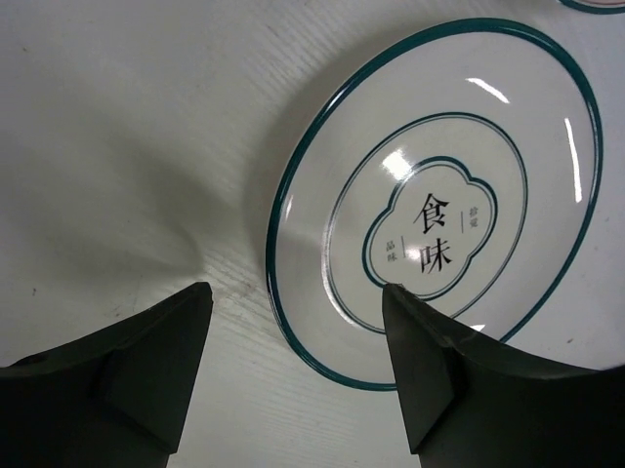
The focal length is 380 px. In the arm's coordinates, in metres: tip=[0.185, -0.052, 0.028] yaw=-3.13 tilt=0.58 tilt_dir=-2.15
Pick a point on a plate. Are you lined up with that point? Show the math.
Plate: pixel (443, 175)
Going straight down, the gripper lands at: (284, 257)
Gap right in the picture ≈ 0.078 m
Gap up in the picture ≈ 0.030 m
Picture right, in the arm's axes = (cos(yaw), sin(yaw)) = (cos(-3.13), sin(-3.13)) = (-1.000, -0.012)
Picture up, in the arm's axes = (-sin(yaw), cos(yaw)) = (0.012, -1.000)
Move = gap right × picture right + gap up × picture up = 0.078 × (-1.000, -0.012) + 0.030 × (0.012, -1.000) = (-0.078, -0.031) m
Target = tip + move = (0.185, -0.052) + (-0.078, -0.031) = (0.107, -0.083) m
Distance to move = √((-0.078)² + (-0.031)²) = 0.084 m
Lined up (within 0.02 m)? 0.084 ≥ 0.02, so no
